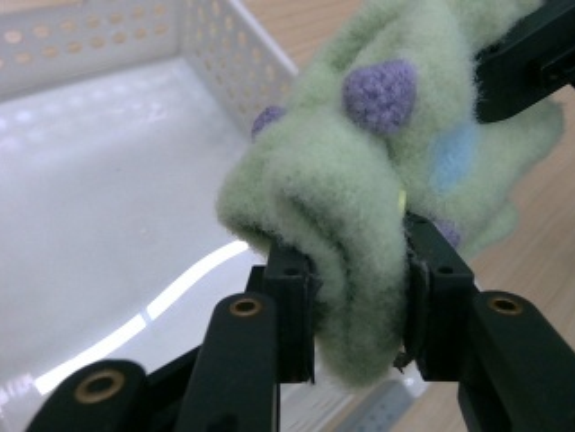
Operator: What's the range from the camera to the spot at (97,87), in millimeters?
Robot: 284
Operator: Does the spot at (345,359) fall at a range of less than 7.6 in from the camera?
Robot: Yes.
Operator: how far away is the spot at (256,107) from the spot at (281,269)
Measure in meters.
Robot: 0.206
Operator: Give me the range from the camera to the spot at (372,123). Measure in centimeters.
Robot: 7.6
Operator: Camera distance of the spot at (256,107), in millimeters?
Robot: 263
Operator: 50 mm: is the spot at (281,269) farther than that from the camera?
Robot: Yes.
